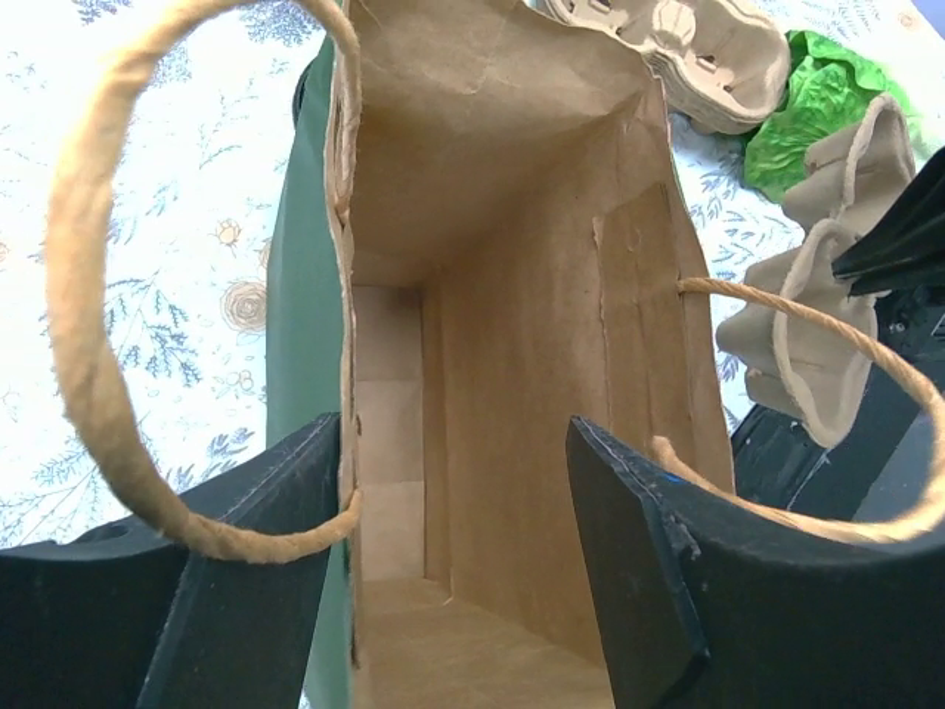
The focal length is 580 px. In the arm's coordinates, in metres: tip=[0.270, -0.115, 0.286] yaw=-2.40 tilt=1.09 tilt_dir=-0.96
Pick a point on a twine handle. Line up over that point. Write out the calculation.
Twine handle: pixel (93, 387)
Spot straight below the gripper: (365, 458)
Error right in the picture ≈ -0.055 m
Error up in the picture ≈ -0.004 m
Picture right, in the arm's axes = (cos(yaw), sin(yaw)) = (cos(-2.40), sin(-2.40)) = (-0.737, -0.675)
Picture up, in the arm's axes = (-sin(yaw), cos(yaw)) = (0.675, -0.737)
Move = error right · picture right + error up · picture up = -0.055 · (-0.737, -0.675) + (-0.004) · (0.675, -0.737) = (0.038, 0.040) m
Target = tip + move = (0.270, -0.115) + (0.038, 0.040) = (0.308, -0.075) m
Length of the move = √(0.038² + 0.040²) = 0.055 m
Lined up to begin with (within 0.02 m)? 0.055 ≥ 0.02, so no
